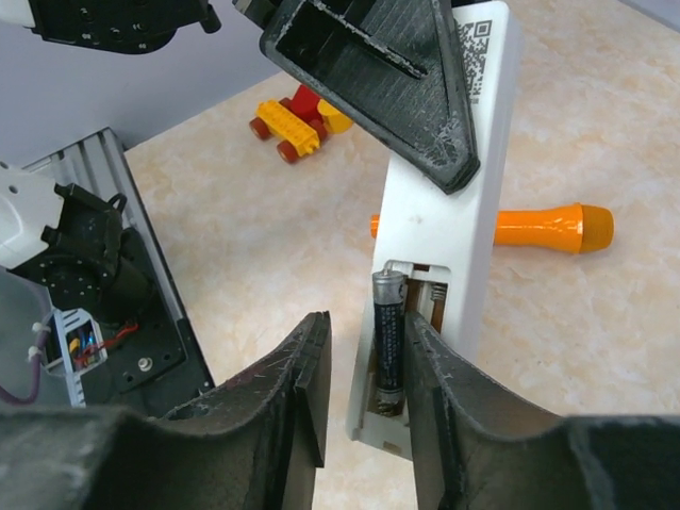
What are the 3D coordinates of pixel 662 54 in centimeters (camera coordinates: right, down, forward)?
(41.1, -25.5, 55.0)

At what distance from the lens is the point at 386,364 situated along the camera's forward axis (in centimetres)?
14.3

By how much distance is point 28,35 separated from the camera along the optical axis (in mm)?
573

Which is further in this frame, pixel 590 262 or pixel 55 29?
pixel 590 262

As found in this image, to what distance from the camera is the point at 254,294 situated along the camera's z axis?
1.633ft

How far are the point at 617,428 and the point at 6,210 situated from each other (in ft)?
1.388

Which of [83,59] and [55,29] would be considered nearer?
[55,29]

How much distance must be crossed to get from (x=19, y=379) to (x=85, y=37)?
1.329ft

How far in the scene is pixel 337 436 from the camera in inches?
15.88

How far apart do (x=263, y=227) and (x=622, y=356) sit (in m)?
0.390

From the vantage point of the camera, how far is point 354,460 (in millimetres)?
389

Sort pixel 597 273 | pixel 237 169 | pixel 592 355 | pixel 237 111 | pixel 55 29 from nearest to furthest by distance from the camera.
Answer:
pixel 55 29, pixel 592 355, pixel 597 273, pixel 237 169, pixel 237 111

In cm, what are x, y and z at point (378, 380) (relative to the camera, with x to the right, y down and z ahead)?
(1.2, 4.0, 14.6)

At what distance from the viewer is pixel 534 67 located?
584 millimetres

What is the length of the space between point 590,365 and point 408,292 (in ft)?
1.041

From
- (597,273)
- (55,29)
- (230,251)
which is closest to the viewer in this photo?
(55,29)

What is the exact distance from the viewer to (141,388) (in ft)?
1.522

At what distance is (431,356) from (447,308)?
0.037 meters

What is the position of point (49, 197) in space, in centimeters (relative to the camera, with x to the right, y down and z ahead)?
(-23.4, -4.6, 39.0)

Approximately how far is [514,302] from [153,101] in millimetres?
585

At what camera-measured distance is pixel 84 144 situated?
2.256ft

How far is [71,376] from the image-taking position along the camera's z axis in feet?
1.604

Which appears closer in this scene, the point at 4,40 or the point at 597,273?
the point at 597,273
